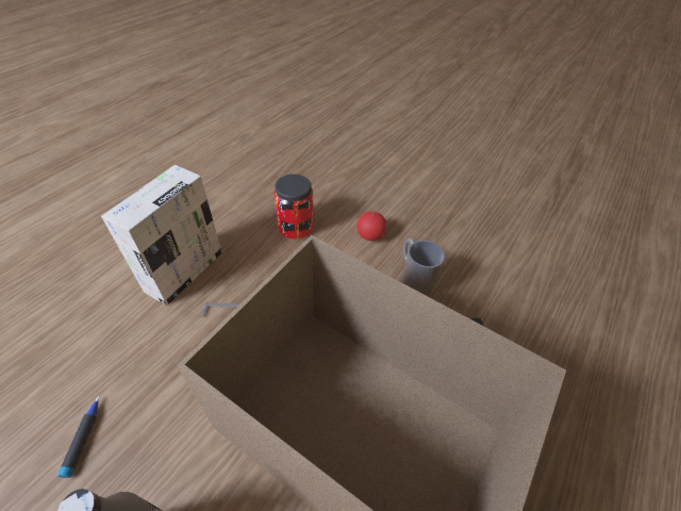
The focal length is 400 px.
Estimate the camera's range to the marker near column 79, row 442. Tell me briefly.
Looks like 593 mm.
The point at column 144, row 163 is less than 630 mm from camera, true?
Nope
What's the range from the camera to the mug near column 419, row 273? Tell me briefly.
About 754 mm.
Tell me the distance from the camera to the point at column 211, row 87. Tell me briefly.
The point at column 211, row 87 sits about 1339 mm away.
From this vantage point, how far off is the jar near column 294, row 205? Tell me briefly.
It's about 821 mm away.
